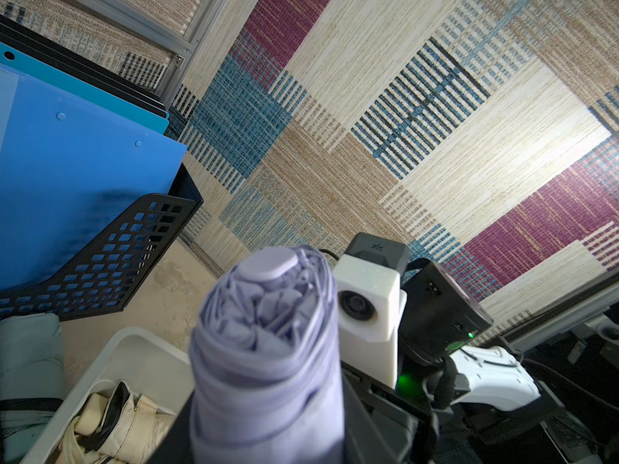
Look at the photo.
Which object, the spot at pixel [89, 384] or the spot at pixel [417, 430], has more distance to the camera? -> The spot at pixel [89, 384].
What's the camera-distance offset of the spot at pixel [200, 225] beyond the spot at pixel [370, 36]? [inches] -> 7.4 inches.
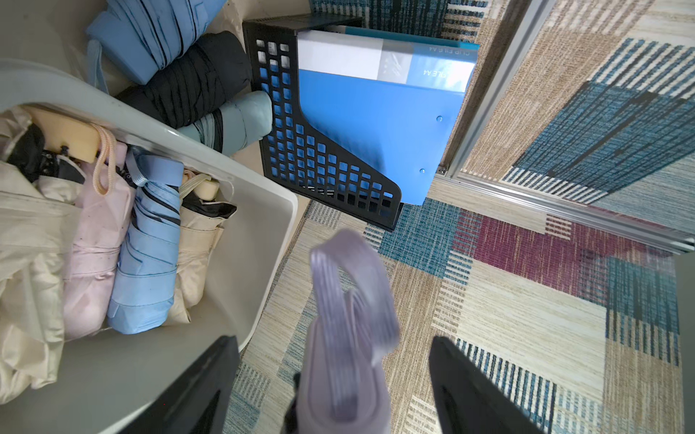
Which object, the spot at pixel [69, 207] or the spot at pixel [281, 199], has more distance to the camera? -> The spot at pixel [281, 199].
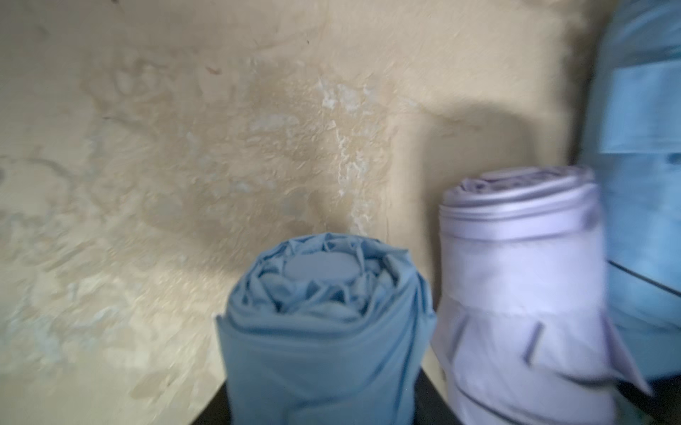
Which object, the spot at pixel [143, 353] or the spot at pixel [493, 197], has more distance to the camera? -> The spot at pixel [143, 353].
